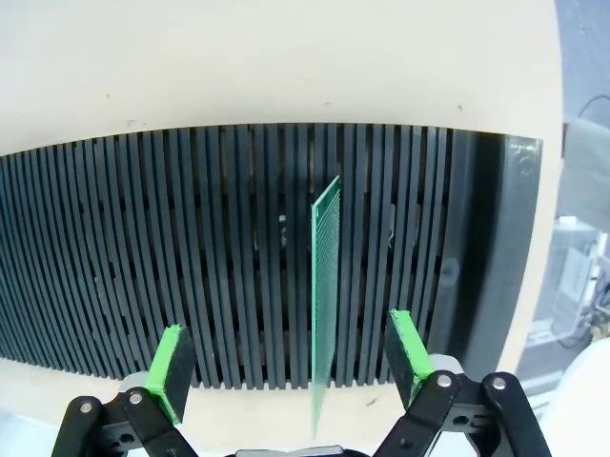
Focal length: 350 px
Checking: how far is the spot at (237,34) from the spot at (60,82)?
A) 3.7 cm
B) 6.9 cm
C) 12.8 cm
C) 12.8 cm
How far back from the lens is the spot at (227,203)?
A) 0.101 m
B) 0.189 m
B) 0.189 m
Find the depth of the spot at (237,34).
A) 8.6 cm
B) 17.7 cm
B) 17.7 cm
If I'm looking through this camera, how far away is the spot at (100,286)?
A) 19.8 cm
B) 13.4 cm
A) 19.8 cm
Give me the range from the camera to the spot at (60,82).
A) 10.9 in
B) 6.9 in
B) 6.9 in
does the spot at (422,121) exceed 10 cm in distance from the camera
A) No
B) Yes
B) Yes
